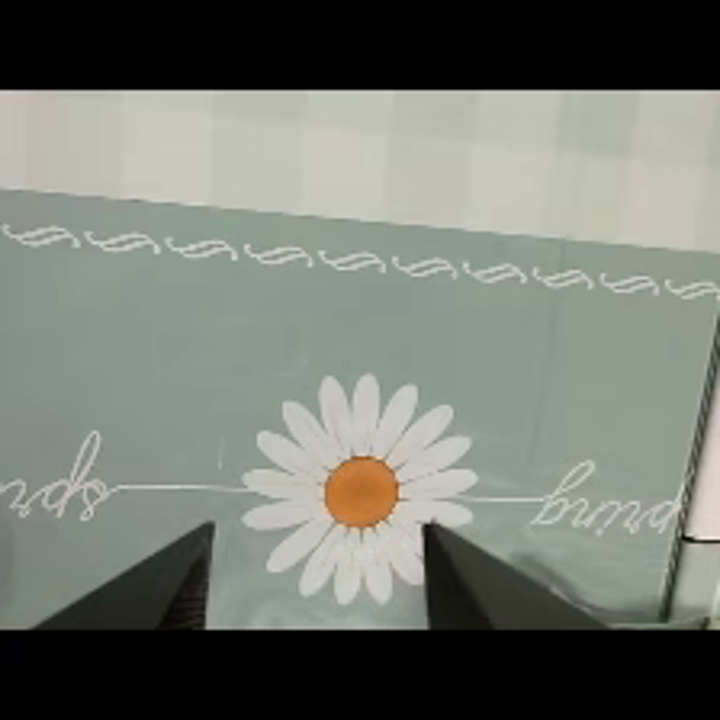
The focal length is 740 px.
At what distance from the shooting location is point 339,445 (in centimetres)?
36.6

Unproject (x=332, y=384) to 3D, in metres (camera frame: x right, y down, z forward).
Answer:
(0.010, -0.008, 0.359)

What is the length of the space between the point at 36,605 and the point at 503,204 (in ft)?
0.979

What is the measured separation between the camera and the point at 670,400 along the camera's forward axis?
0.385 metres

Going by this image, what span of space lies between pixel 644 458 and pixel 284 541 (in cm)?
19.5

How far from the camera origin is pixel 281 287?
34.5 cm

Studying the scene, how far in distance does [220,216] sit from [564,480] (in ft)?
0.724

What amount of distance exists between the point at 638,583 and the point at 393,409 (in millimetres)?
174

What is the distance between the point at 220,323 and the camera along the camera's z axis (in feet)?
1.131

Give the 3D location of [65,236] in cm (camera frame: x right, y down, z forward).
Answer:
(-10.9, -7.3, 32.7)

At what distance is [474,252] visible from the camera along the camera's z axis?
0.354 m

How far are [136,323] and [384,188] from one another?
5.12 inches

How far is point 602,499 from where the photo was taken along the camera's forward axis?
0.393 m

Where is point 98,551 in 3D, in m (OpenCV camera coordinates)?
(-0.105, 0.073, 0.361)

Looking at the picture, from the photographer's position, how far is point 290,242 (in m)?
0.341

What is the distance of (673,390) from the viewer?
0.384m

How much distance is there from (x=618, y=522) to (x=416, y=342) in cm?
15.3

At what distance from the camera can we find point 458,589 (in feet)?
0.544
